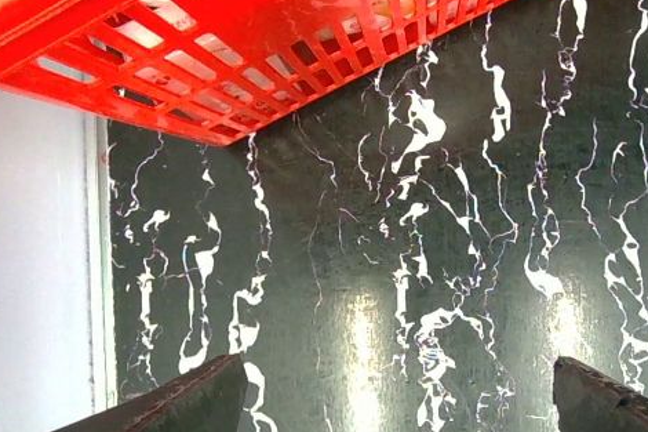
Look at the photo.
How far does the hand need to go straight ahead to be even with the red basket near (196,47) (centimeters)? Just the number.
15.1
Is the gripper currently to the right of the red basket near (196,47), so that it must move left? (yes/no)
yes
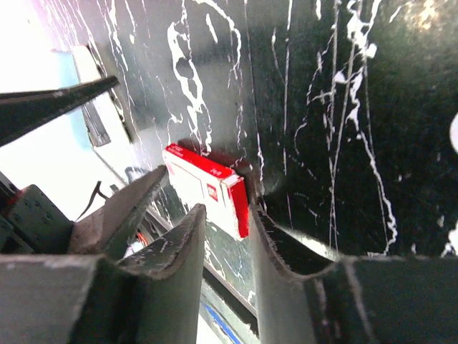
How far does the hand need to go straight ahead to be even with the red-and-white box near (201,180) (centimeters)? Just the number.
2.0
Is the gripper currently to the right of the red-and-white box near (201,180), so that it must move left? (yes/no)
yes
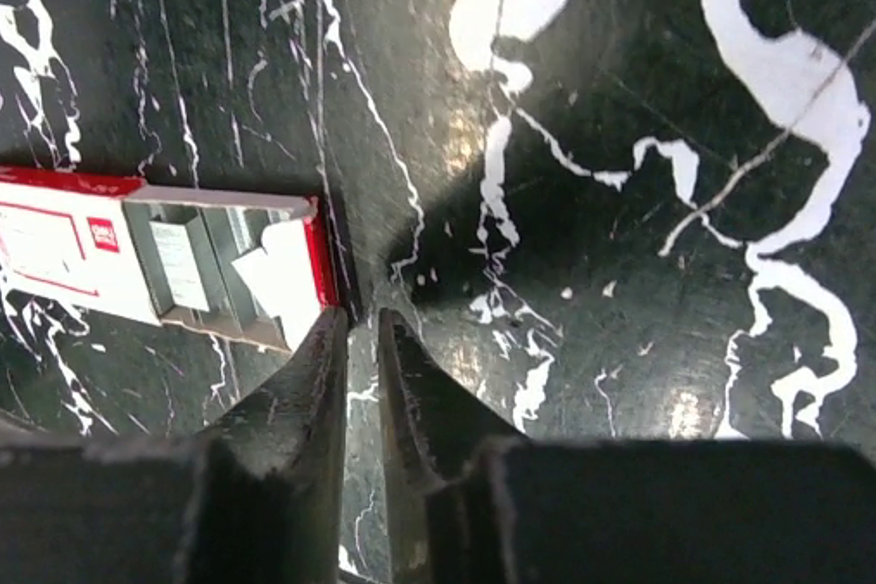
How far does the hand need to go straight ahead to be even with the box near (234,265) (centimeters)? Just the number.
2.0
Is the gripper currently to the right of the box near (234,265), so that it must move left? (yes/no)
yes
